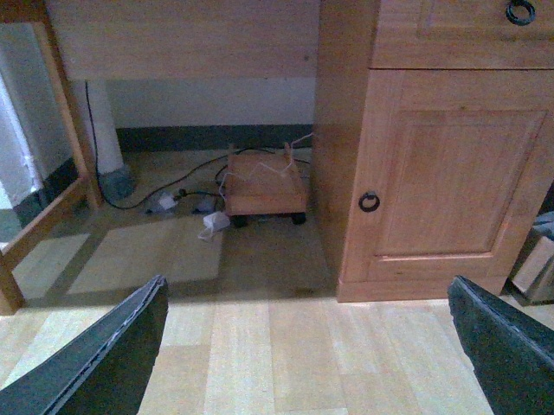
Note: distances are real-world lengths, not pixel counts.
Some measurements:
Input: How far from pixel [85, 255] is pixel [113, 354]?
Output: 109.6 cm
Input: how far behind pixel [113, 354], depth-wise, is pixel [438, 217]?
Output: 64.6 cm
Input: How far is pixel [439, 174] to pixel [422, 22]?
Output: 27.8 cm
Input: Report the point-to-point distance between pixel [438, 217] and pixel [58, 321].
Output: 88.1 cm
Input: If I'm looking through this camera, how far away is pixel [58, 321]?
Output: 79.1 cm
Input: camera to pixel [439, 174] distance pls
Output: 67.6 cm
